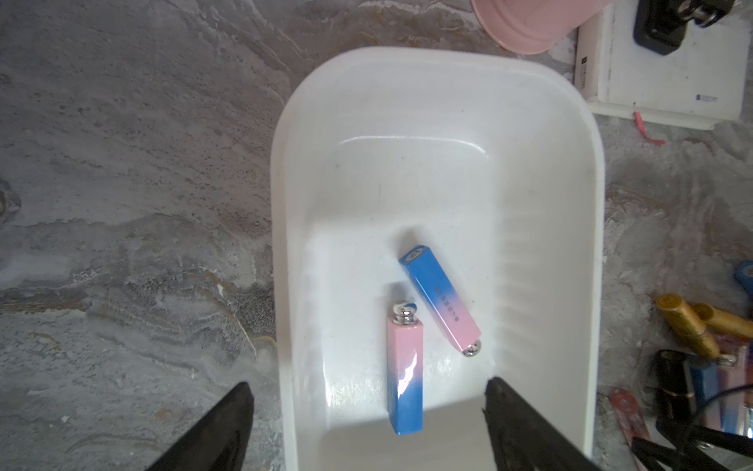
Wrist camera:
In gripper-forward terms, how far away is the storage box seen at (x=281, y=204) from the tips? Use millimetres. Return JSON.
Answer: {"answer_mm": 38}
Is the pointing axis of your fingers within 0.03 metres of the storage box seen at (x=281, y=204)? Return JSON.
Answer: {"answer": false}
